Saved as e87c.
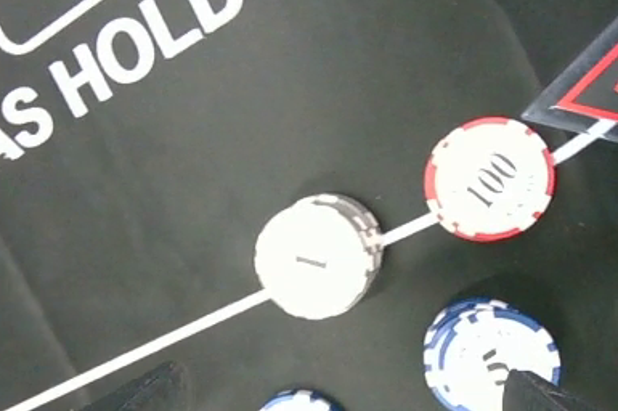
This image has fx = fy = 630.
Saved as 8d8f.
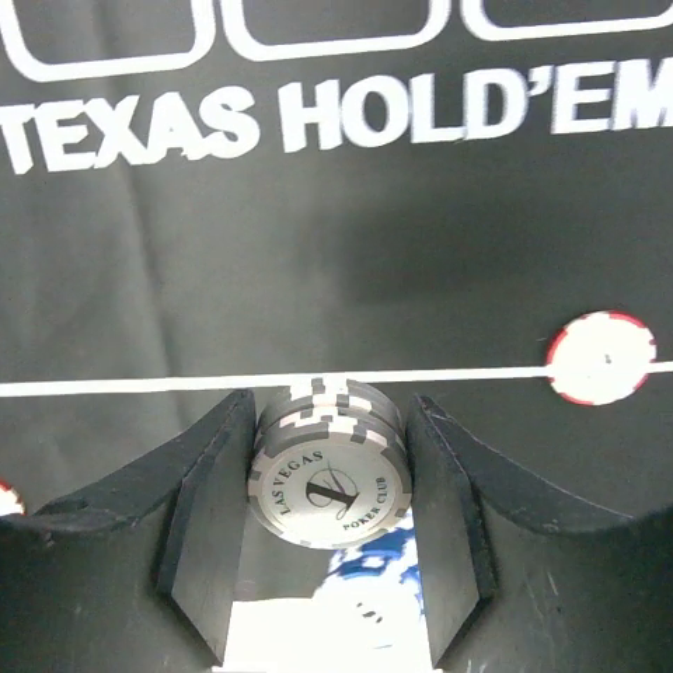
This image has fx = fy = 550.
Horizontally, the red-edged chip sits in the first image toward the right.
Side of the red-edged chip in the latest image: right.
